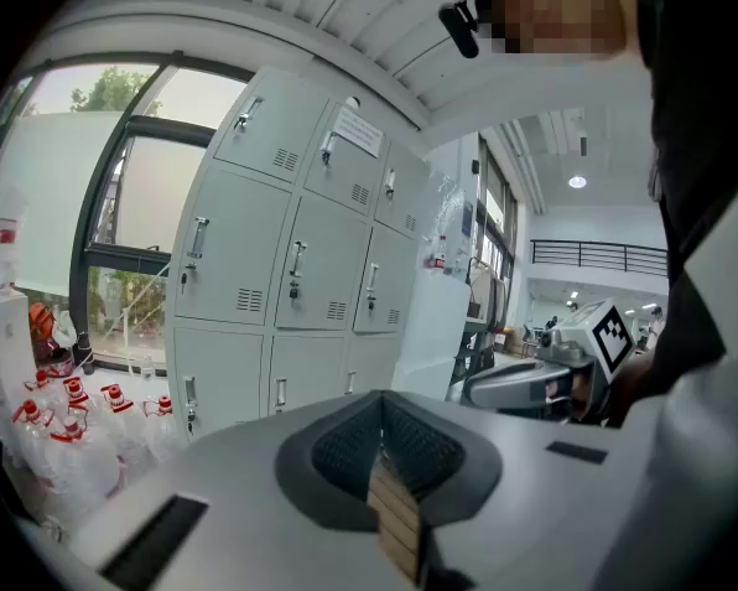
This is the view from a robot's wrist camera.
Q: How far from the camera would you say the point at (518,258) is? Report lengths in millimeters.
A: The point at (518,258) sits about 4208 millimeters away.
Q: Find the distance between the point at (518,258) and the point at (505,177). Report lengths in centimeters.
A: About 222.5 centimeters.
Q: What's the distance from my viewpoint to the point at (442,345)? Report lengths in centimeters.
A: It's about 104.3 centimeters away.
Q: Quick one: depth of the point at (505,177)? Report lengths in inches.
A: Around 149.4 inches.
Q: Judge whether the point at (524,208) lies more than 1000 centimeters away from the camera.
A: No.
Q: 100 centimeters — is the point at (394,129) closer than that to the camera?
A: No.
